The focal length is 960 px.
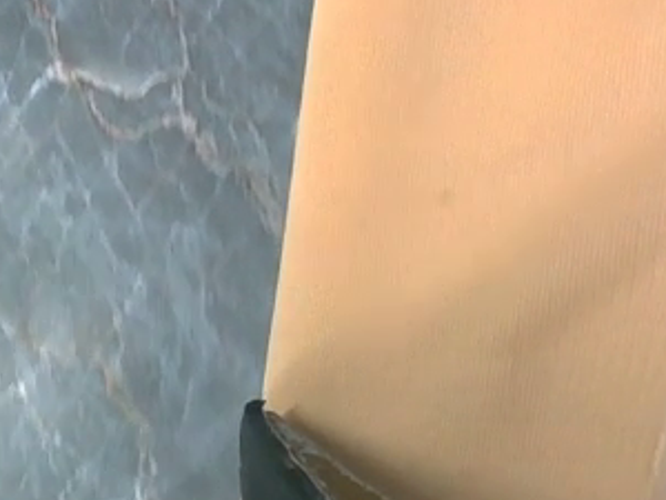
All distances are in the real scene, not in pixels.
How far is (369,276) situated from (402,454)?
0.03m

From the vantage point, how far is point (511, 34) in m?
0.14

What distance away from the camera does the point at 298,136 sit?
0.16 metres

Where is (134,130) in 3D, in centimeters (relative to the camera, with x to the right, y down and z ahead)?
(-3.8, -2.3, 18.4)

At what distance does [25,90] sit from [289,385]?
0.10 metres

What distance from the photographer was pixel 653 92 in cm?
13.1

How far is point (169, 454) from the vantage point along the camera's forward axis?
0.546 ft

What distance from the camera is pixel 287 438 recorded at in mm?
130

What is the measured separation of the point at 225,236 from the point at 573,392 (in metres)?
0.06

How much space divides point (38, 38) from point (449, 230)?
0.366 feet

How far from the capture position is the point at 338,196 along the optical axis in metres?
0.15

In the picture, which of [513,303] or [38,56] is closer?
[513,303]

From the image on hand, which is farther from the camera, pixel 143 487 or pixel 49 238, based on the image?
pixel 49 238

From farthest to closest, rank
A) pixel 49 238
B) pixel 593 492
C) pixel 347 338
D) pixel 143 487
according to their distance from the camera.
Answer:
pixel 49 238, pixel 143 487, pixel 347 338, pixel 593 492

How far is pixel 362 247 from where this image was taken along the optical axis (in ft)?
0.48

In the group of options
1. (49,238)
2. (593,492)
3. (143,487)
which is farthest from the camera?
(49,238)

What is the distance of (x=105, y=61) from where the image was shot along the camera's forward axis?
193 mm

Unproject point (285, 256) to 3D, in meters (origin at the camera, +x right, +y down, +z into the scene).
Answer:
(-0.008, 0.001, 0.154)

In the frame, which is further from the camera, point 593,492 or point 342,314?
point 342,314

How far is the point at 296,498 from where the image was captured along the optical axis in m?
0.11

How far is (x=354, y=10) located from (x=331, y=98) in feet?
0.04

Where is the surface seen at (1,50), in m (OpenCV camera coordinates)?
(-0.076, -0.046, 0.214)

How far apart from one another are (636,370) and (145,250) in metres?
0.09
